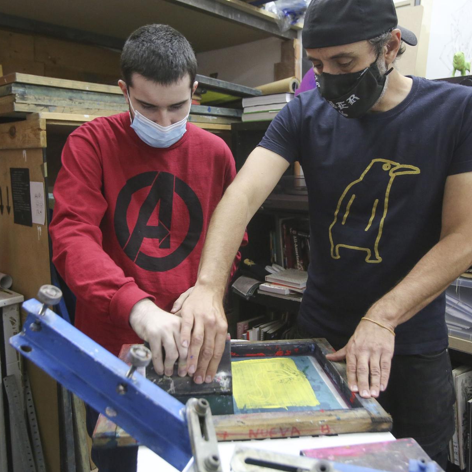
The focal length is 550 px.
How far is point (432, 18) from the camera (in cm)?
200.0
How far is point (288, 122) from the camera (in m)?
1.283
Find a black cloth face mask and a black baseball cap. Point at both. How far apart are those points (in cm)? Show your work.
Black cloth face mask: at (352, 90), depth ~ 115.7 cm
Black baseball cap: at (350, 13), depth ~ 107.9 cm
Offset in the image plane ~ 13.3 cm
Depth offset = 115.7 - 107.9 = 7.8 cm
Distance = sqrt(offset in the image plane**2 + depth offset**2) = sqrt(13.3**2 + 7.8**2) = 15.4 cm
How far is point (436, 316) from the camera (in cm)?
122.3
